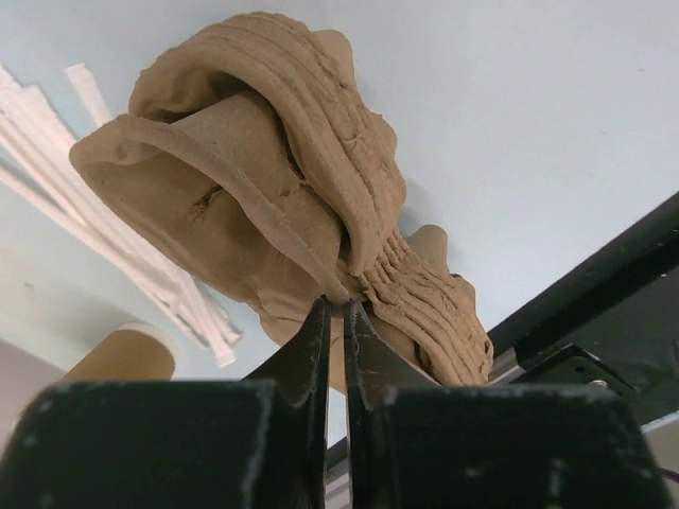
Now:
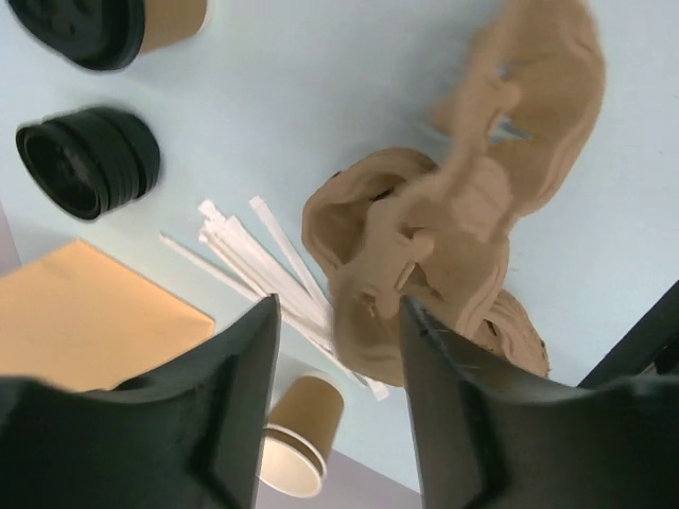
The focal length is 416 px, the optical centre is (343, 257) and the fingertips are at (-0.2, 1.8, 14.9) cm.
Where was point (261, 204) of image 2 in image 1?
[86, 77]
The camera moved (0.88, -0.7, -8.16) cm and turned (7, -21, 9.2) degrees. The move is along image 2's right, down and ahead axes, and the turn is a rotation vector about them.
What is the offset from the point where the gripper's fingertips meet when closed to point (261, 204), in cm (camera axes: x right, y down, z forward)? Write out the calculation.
Match in image 1: (86, 77)
Lens distortion: small
With the camera's turn undone = (86, 77) rotated by (-7, 21, -9.2) degrees = (253, 179)
Parallax in y = 179 - 204 = -25 px
Pixels from centre = 179 - 257 = -78 px
Depth = (focal length * move down - pixels from centre * move ahead) / parallax = (416 * (-0.7) - (-78) * (-8.16)) / (-25) = (-291.2 - 636.48) / (-25) = -927.68 / (-25) = 37.1 cm
Right of the camera = (x - centre x) * depth / focal length = (261 - 343) * 37.1 / 416 = -7.3 cm
Down from the camera = (y - centre y) * depth / focal length = (204 - 257) * 37.1 / 416 = -4.7 cm
From the fingertips = (right, down, depth) - fingertips = (-7.3, -4.7, 37.1) - (-0.2, 1.8, 14.9) = (-7.1, -6.5, 22.2) cm
Between the fingers? no
